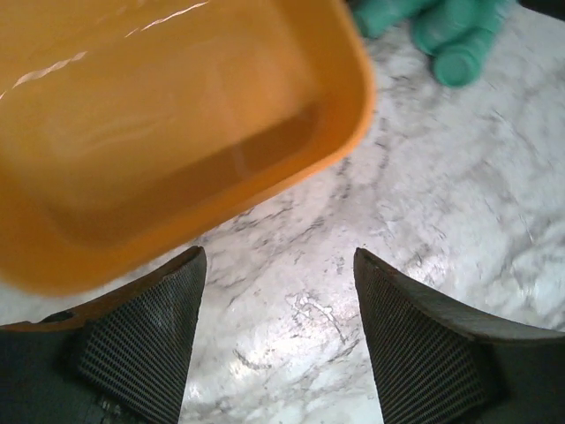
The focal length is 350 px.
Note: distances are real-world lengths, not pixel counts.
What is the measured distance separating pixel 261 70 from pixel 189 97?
0.058m

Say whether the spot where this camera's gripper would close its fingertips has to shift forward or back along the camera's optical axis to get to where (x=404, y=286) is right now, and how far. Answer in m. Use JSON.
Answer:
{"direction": "back", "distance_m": 0.050}

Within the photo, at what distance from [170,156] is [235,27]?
0.108 m

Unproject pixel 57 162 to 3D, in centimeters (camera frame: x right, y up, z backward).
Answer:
(-15.6, 3.5, -23.7)

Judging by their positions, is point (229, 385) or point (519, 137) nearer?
point (229, 385)

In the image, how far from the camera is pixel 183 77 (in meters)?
0.251

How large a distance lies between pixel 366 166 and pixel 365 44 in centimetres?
9.8

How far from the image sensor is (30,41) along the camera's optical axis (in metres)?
0.232

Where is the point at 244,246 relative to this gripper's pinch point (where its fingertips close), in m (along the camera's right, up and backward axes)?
(-0.022, -0.007, -0.112)

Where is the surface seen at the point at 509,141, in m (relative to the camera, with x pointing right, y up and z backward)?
(0.200, 0.063, -0.300)

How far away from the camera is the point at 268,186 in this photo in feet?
0.656

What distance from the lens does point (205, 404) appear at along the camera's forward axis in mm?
257

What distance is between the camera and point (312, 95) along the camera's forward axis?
0.879 ft

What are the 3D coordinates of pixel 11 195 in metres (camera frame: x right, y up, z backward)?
(-0.177, 0.012, -0.223)

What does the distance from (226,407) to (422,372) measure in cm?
22.3

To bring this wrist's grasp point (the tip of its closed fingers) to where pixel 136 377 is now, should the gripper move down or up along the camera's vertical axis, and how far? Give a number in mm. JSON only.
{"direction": "down", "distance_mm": 21}

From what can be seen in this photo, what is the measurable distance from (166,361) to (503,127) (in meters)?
0.324

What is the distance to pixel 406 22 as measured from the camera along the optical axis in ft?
0.928

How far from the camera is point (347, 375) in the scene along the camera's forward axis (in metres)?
0.276

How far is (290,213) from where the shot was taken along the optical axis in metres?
0.267

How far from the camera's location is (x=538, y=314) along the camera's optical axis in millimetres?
306

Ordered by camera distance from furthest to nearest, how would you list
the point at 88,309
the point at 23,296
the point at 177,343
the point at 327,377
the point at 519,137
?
the point at 519,137 → the point at 327,377 → the point at 23,296 → the point at 177,343 → the point at 88,309

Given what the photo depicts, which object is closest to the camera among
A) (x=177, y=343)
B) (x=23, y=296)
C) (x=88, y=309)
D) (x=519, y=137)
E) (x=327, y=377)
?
(x=88, y=309)

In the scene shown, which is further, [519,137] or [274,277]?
[519,137]

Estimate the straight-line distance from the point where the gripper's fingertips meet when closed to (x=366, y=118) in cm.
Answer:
10.9

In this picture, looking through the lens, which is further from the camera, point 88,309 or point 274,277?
point 274,277

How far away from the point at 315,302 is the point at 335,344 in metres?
0.039
